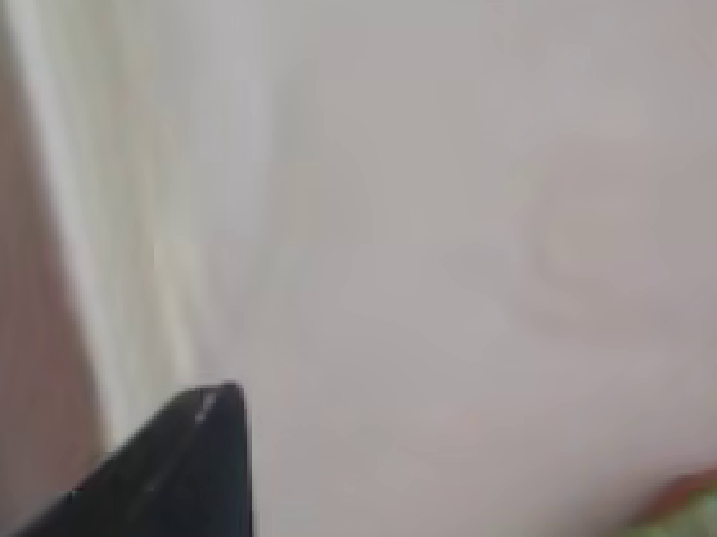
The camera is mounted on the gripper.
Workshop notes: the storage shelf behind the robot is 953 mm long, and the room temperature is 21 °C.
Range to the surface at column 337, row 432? 276 millimetres
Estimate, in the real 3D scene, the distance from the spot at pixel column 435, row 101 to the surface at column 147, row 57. 65 millimetres
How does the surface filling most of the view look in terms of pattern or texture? It looks smooth and mostly plain, with soft, blurry shading.
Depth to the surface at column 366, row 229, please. 278 millimetres
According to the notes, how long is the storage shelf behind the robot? The notes say the storage shelf is 953 mm long.
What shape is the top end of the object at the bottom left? Tapered, with a blunt tip
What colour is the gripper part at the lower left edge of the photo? Black
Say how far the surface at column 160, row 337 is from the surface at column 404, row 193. 62 millimetres
